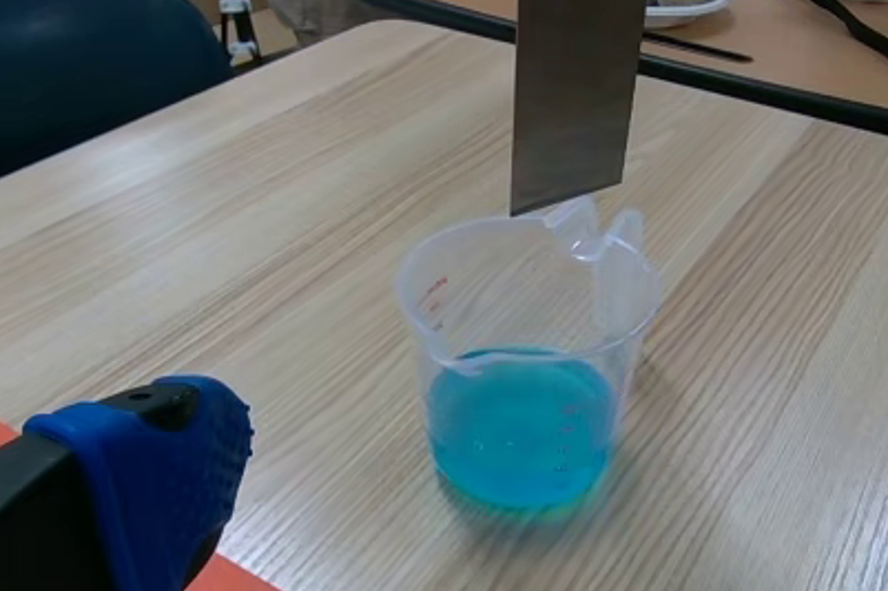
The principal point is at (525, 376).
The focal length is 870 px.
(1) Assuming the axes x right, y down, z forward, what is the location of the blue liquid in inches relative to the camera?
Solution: (0.0, 0.8, 12.5)
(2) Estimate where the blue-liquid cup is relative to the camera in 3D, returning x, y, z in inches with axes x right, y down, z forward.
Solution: (0.1, -1.1, 14.7)
